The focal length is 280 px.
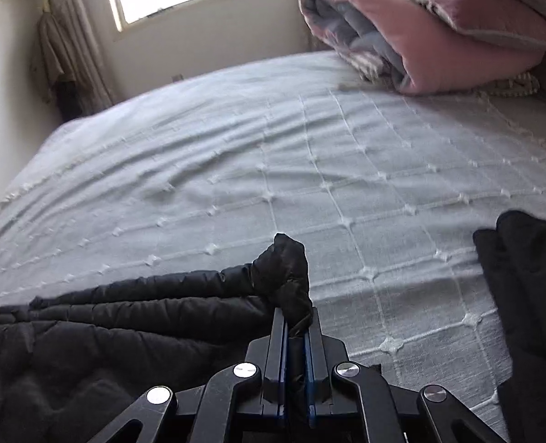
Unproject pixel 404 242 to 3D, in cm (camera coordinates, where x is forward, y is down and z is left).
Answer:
(23.8, 1.9, -12.1)

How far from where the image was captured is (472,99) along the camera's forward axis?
489 mm

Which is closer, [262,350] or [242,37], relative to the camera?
[262,350]

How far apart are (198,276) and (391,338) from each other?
0.141 meters

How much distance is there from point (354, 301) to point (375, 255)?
50 mm

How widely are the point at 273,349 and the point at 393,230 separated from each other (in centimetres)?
20.6

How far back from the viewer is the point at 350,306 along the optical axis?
20.5 centimetres

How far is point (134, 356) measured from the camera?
147mm

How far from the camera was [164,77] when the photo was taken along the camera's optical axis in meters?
1.966

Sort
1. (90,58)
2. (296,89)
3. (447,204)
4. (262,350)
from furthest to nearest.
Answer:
(90,58)
(296,89)
(447,204)
(262,350)

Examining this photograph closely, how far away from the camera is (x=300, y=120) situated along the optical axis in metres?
0.480

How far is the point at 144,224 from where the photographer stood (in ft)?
1.131

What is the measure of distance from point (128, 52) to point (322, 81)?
2050 mm

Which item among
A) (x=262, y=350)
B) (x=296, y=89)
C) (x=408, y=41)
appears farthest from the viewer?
(x=296, y=89)

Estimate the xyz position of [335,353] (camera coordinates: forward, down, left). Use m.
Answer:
(0.080, 0.042, -0.019)

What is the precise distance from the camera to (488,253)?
0.187 metres

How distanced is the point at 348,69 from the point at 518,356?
2.746 feet

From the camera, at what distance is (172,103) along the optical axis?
72.1 centimetres

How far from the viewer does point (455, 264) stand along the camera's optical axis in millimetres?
205

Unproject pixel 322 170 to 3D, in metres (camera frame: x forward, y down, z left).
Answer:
(0.350, -0.065, -0.063)

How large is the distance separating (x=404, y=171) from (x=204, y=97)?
1.939 feet

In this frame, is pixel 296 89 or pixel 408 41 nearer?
pixel 408 41

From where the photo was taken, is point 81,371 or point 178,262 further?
point 178,262
